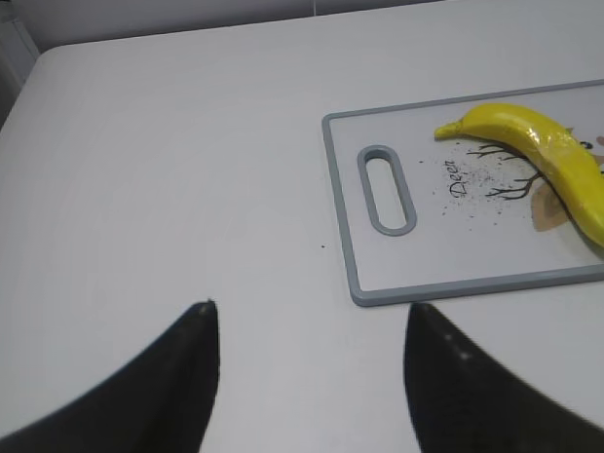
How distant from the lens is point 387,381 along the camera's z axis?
13.26 inches

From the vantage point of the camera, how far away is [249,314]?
1.239 feet

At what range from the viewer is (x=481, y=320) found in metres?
0.36

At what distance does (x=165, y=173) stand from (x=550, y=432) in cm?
45.5

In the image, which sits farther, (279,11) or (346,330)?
(279,11)

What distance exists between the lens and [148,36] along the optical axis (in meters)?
0.65

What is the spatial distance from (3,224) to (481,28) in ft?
1.89

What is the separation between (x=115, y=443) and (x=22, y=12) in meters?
0.72

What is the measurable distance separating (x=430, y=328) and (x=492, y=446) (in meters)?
0.03

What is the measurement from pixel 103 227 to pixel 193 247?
0.09 metres

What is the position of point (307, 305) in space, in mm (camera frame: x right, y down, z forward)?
(4, 62, 378)

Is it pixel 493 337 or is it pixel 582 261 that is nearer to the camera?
pixel 493 337

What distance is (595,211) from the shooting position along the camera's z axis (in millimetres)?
370

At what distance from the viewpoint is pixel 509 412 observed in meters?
0.07

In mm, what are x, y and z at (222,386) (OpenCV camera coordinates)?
(-56, 113, 345)

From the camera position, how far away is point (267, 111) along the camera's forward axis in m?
0.53

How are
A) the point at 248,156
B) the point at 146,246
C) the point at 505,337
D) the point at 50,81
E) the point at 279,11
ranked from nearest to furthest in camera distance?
the point at 505,337 → the point at 146,246 → the point at 248,156 → the point at 50,81 → the point at 279,11

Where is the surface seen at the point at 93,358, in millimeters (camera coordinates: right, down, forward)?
(-158, 99, 367)

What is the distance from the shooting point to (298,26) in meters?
0.63

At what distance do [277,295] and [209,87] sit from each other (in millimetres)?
299

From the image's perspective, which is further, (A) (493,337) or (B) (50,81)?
(B) (50,81)

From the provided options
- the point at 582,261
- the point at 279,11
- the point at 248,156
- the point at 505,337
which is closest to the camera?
the point at 505,337

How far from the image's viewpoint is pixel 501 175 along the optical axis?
43.6 cm
